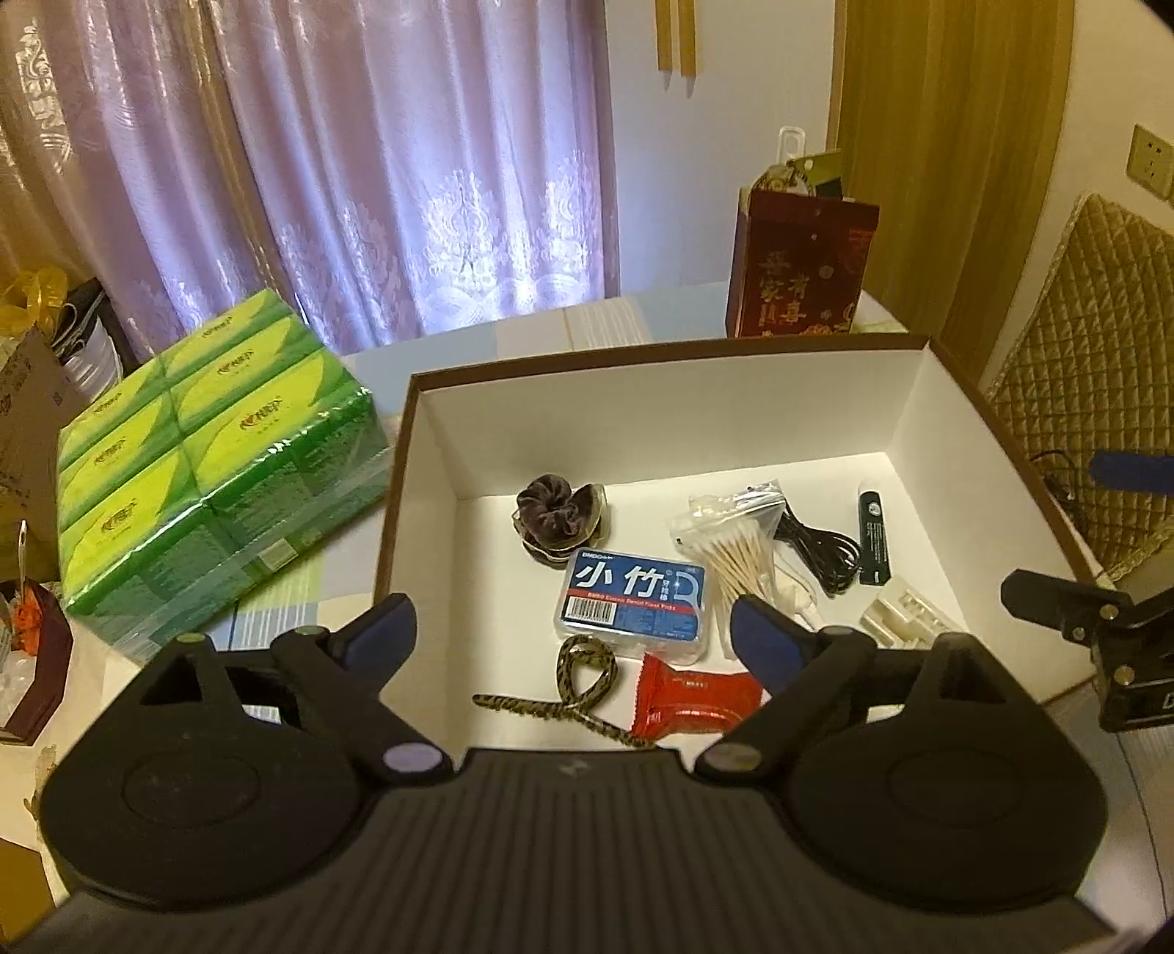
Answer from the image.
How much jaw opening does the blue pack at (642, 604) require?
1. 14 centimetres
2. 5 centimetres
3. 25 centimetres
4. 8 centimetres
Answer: 4. 8 centimetres
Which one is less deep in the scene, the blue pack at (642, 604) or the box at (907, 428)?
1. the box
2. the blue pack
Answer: 2. the blue pack
